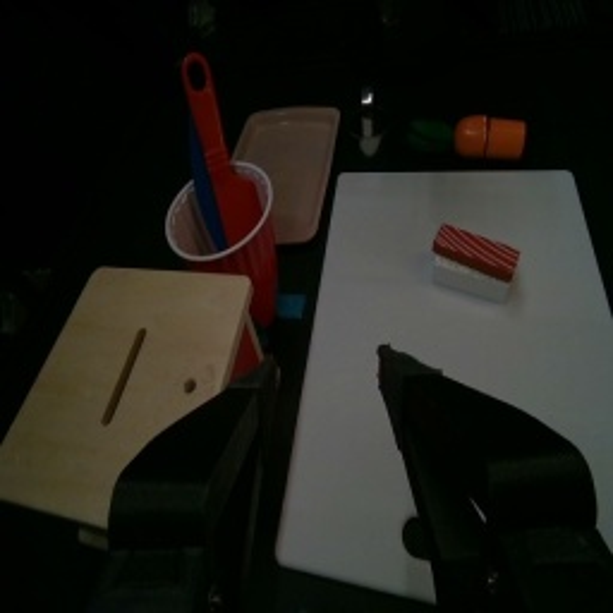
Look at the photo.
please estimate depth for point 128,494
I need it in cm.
About 7.2 cm.
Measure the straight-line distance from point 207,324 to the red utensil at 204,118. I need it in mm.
Close to 126 mm.
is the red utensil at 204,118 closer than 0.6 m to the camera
Yes
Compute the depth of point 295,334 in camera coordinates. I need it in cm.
Around 38.6 cm.
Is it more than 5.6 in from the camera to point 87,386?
Yes
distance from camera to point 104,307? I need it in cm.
Roughly 27.3 cm from the viewpoint.
